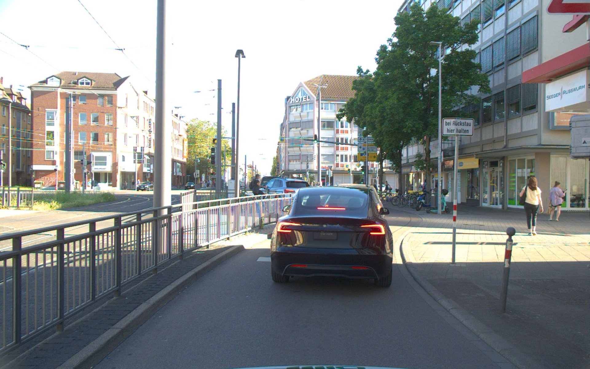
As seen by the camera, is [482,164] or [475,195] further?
[475,195]

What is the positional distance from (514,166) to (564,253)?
1990 cm

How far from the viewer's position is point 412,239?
44.6ft

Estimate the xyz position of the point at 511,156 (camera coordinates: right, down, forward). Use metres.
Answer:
(12.29, -1.41, 28.85)

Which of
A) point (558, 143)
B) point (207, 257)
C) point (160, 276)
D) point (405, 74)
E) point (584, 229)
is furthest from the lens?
point (405, 74)

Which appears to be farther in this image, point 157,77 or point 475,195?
point 475,195

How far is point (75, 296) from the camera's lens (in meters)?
4.82

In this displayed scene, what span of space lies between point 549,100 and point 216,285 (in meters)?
6.84

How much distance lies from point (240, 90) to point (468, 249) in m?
6.76

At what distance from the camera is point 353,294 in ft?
22.8

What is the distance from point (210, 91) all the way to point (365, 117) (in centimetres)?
1226

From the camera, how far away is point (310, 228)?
6966mm

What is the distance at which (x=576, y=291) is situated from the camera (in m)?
6.86

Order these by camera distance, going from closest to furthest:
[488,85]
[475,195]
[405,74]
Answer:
[405,74], [488,85], [475,195]

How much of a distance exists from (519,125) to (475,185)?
912 centimetres

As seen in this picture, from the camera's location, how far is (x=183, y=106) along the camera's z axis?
29.6 m

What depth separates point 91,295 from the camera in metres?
5.16

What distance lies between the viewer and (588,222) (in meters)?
20.8

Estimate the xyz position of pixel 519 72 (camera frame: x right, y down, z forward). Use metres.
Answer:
(12.37, -5.86, 27.94)

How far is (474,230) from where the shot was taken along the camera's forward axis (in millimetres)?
16297

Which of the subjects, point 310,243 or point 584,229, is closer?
point 310,243

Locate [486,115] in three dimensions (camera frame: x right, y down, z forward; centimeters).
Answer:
(1226, -416, 3263)

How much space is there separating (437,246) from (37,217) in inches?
583
